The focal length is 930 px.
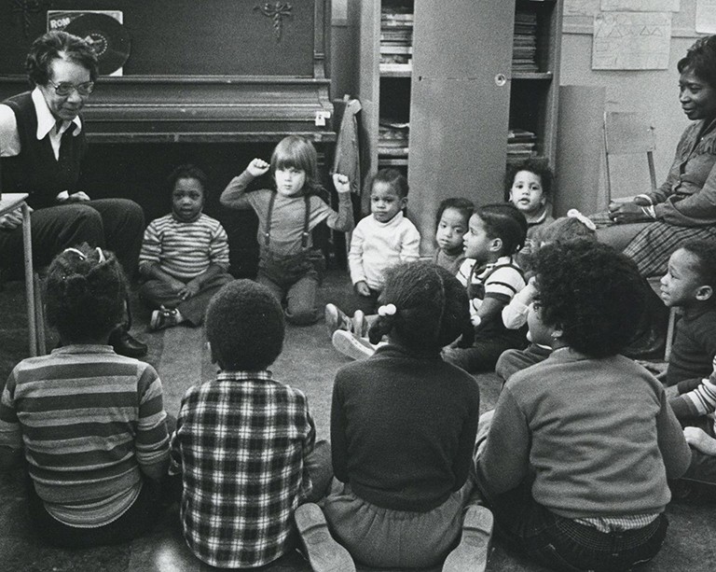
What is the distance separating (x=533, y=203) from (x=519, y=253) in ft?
1.42

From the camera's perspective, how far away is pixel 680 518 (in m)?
2.26

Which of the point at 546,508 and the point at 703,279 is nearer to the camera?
the point at 546,508

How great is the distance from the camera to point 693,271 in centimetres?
263

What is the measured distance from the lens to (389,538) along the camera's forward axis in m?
1.91

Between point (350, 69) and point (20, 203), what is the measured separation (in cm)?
248

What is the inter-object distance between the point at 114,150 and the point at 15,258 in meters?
1.38

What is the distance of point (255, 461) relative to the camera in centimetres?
189

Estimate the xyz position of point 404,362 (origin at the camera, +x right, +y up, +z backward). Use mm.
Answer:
(96, -159, -1930)

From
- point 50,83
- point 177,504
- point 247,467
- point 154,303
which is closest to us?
point 247,467

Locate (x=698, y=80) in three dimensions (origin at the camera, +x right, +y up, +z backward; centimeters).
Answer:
(118, 71, -320)

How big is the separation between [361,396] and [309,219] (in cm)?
215

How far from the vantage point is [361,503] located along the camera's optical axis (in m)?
1.95

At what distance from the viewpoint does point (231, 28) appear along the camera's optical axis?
4.32m

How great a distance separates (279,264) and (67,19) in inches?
57.9

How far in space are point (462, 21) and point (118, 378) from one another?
2645 mm

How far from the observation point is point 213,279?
154 inches

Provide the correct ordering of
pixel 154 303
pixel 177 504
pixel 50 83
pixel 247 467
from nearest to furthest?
pixel 247 467, pixel 177 504, pixel 50 83, pixel 154 303

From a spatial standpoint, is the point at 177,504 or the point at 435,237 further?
the point at 435,237

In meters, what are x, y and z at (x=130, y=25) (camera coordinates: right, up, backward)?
(-1.04, 1.19, -4.24)

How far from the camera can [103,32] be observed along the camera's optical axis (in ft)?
13.8

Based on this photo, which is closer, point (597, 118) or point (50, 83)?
point (50, 83)

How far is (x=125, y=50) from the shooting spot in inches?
166
